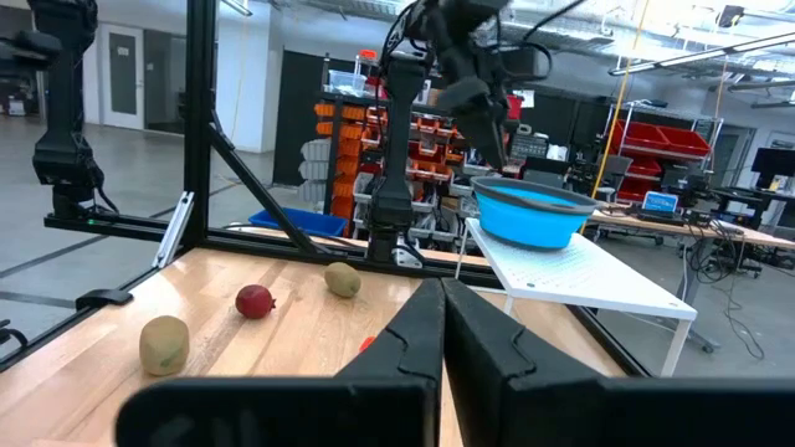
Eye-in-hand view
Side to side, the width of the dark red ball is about 4.9 cm.
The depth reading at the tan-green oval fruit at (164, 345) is 41.3 cm.
